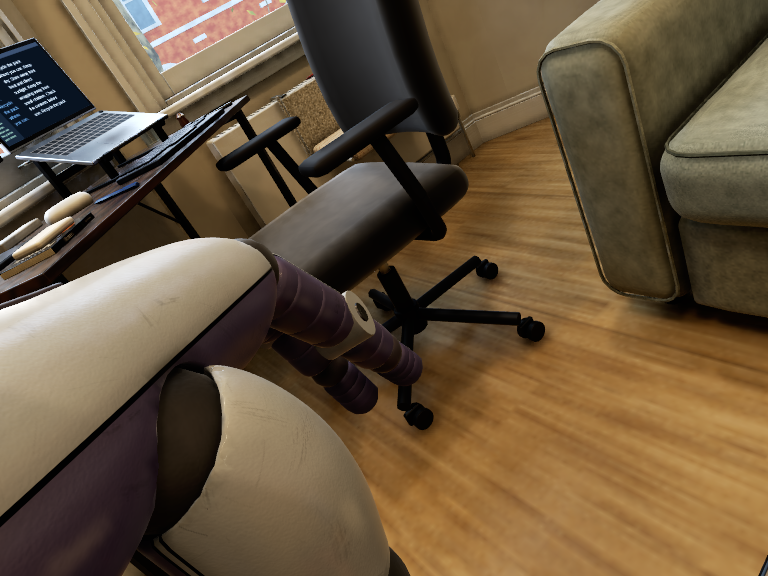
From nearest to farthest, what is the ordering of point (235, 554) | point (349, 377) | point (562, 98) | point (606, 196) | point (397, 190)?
point (235, 554) < point (349, 377) < point (562, 98) < point (606, 196) < point (397, 190)

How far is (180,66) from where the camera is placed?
73.54 inches

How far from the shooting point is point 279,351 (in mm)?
200

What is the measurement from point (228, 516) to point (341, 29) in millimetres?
1327

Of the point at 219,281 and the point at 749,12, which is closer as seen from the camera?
the point at 219,281

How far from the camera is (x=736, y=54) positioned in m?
1.056

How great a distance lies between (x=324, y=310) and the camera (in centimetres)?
15.9

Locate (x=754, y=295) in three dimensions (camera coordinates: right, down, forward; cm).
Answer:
(67.2, 1.4, 98.3)

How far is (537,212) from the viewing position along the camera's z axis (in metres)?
1.860

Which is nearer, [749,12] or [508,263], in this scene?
[749,12]

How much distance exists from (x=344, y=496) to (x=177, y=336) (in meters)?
0.037

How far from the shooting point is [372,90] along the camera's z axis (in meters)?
1.285

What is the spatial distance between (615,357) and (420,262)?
883mm

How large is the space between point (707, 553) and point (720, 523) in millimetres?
54

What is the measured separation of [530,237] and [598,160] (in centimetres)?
74.7

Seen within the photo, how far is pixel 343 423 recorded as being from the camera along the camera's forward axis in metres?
1.428

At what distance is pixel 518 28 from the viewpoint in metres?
2.351

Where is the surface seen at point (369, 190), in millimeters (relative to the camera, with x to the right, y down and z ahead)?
(-33, -225, 1251)

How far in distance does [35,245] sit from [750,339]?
1.299 meters

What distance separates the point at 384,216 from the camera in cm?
111.8

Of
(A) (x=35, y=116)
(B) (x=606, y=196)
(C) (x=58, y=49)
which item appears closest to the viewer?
(B) (x=606, y=196)

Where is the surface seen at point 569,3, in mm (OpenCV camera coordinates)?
(776, -1191, 2270)

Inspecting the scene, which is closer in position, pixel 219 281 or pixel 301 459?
pixel 301 459
